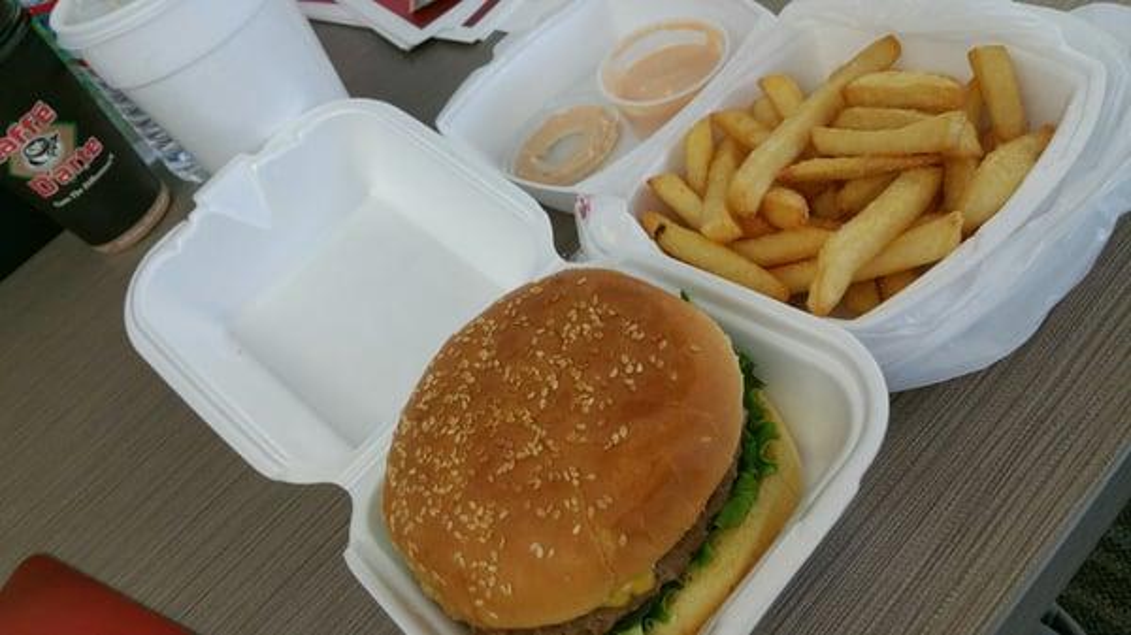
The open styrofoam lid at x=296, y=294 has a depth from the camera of 61 centimeters.
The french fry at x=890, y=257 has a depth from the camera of 48 centimeters.
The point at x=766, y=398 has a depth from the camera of 49 centimeters.
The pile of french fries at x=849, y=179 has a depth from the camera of 50 centimeters.
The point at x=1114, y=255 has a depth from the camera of 49 centimeters.
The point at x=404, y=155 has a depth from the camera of 61 centimeters.
